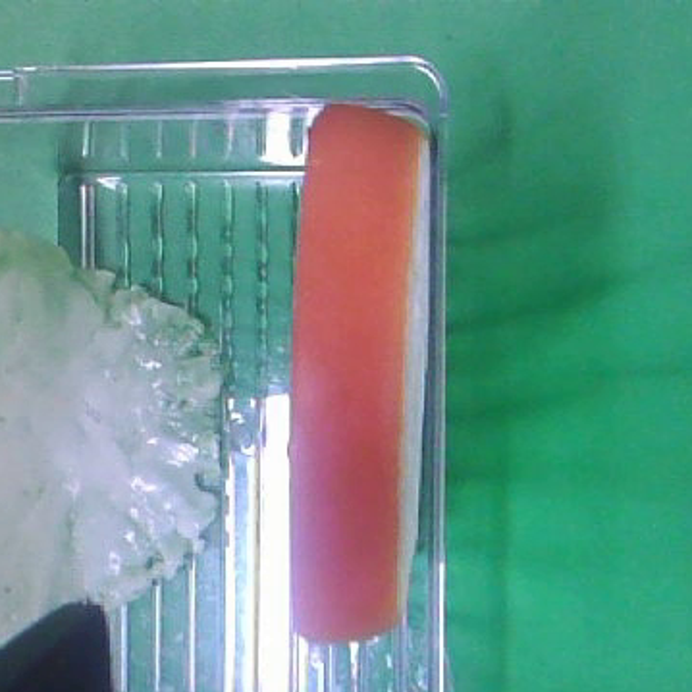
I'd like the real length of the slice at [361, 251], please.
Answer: 9.4 cm
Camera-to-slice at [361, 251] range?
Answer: 16.3 cm
